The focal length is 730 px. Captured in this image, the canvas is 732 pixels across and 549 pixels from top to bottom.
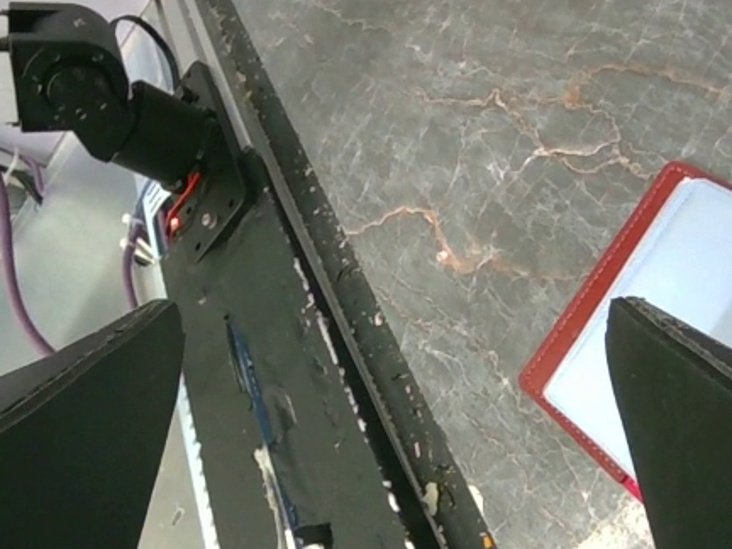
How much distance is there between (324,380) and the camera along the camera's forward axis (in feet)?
1.235

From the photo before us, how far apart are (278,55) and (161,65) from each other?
0.195 metres

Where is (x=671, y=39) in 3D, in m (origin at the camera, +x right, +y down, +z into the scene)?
(0.123, -0.094, 0.282)

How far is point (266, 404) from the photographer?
1.327ft

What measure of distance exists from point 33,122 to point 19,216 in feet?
1.463

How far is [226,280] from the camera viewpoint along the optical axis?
0.471m

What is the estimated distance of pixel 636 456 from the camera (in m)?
0.132

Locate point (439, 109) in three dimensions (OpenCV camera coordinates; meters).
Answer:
(0.039, -0.086, 0.374)

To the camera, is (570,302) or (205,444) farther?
(205,444)

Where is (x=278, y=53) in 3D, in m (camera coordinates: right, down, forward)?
(-0.063, -0.161, 0.525)

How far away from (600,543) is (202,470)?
0.250 metres

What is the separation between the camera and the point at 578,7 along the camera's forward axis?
0.324 meters

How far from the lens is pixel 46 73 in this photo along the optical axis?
1.455 ft

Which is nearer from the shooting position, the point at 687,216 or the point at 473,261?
the point at 687,216

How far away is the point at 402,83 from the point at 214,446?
0.756ft

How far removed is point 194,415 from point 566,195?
0.267 meters

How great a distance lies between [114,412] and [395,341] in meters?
0.242

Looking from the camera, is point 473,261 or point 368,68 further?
point 368,68

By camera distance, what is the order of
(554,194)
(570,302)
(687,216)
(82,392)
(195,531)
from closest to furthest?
1. (82,392)
2. (687,216)
3. (570,302)
4. (554,194)
5. (195,531)

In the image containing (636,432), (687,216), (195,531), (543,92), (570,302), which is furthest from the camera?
(195,531)

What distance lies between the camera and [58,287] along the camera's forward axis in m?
0.692

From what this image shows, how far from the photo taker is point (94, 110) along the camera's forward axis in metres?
0.462

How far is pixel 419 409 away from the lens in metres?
0.329
